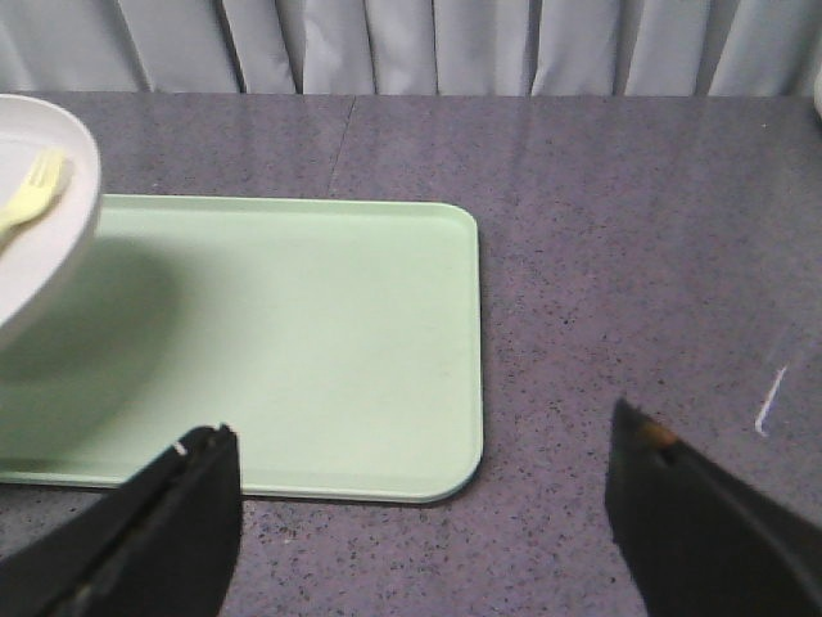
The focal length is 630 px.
Prompt: For the small pale yellow plastic fork located at (41, 185) to end up at the light-green tray located at (312, 327), does it shift right or left?
Response: right

Prompt: From the plate located at (41, 253), is the gripper toward the right or left edge of the image?
Response: right

Prompt: Looking at the picture, is the small pale yellow plastic fork located at (41, 185) down or up from the light-green tray located at (312, 327)? Just say which.
Response: up

Prompt: After a forward step of 6 in, would the gripper's fingertips sit beyond the light-green tray located at (312, 327)?
Response: no

